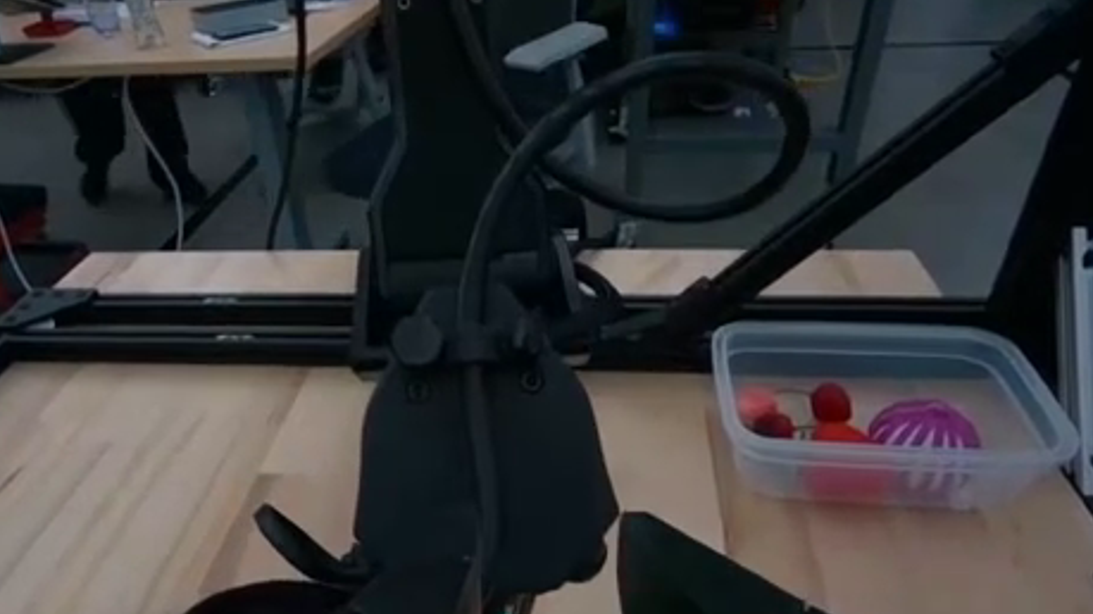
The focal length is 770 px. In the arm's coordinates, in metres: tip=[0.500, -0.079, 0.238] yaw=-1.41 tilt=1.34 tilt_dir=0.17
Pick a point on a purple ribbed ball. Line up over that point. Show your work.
Purple ribbed ball: pixel (927, 429)
Where the gripper would land: below the image
Error right in the image ≈ 0.227 m
Error up in the image ≈ 0.263 m
Image right, in the arm's axes = (cos(yaw), sin(yaw)) = (cos(-1.41), sin(-1.41)) = (0.160, -0.987)
Image up, in the arm's axes = (-sin(yaw), cos(yaw)) = (0.987, 0.160)
Move = error right × image right + error up × image up = 0.227 × (0.160, -0.987) + 0.263 × (0.987, 0.160) = (0.296, -0.182) m
Target = tip + move = (0.500, -0.079) + (0.296, -0.182) = (0.796, -0.261) m
Distance to move = √(0.296² + (-0.182)²) = 0.347 m
Already lined up (within 0.02 m)? 0.347 ≥ 0.02, so no
